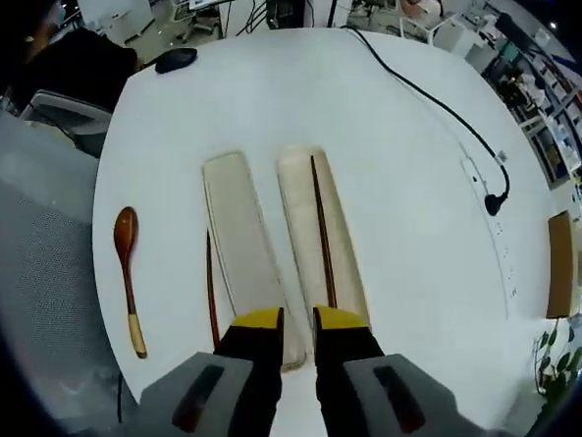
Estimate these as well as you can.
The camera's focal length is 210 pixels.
Input: Tell me the distance from the viewpoint to pixel x=412, y=76. Give it in millimetres. Spell it out.
Output: Three hundred ten millimetres
Input: Is the case at x=333, y=241 at less than 90 millimetres from the camera?
Output: No
Input: Work out how far pixel x=226, y=143 is from the camera's viewpoint. Give it in millimetres. Spell it out.
Output: Two hundred thirty-three millimetres
Input: please estimate depth for the counter at x=411, y=182
Give it in millimetres. Spell it out.
Output: Two hundred twenty-seven millimetres
Input: Pixel x=362, y=172 — depth in millimetres? Spell it out.
Output: Two hundred twenty-seven millimetres
Input: Which is nearer to us in this shot, pixel x=375, y=77 or pixel x=351, y=279?
Output: Pixel x=351, y=279
Input: How far does pixel x=415, y=187 lie from the point of view of this shot in millimetres? Spell it out.
Output: Two hundred twenty-five millimetres
